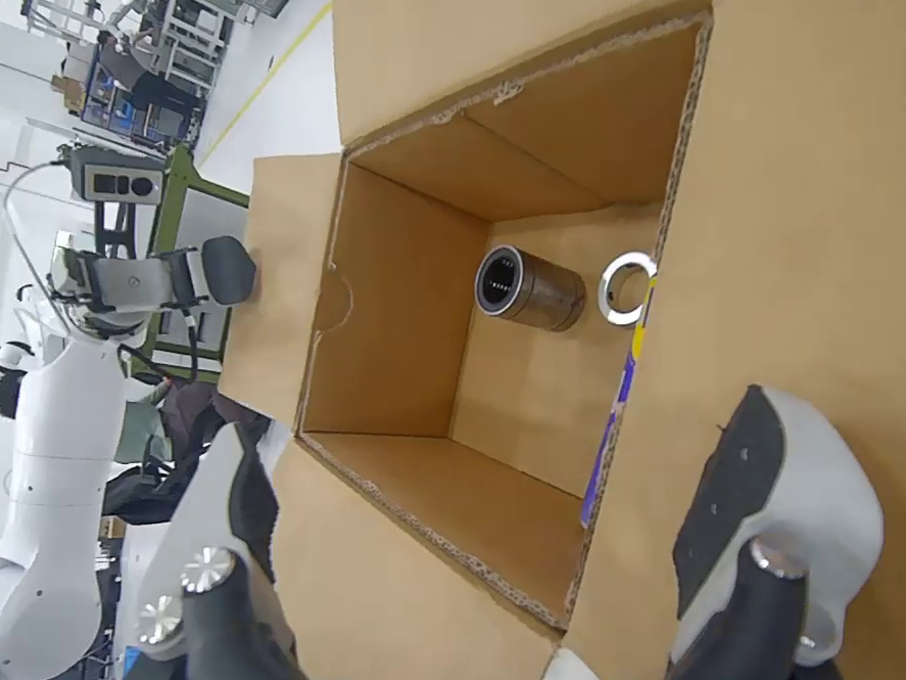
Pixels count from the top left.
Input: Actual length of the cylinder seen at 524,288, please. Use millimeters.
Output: Roughly 83mm.
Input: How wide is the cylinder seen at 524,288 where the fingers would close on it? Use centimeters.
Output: Roughly 4.8cm.
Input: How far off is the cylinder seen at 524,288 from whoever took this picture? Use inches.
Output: Roughly 13.3in.
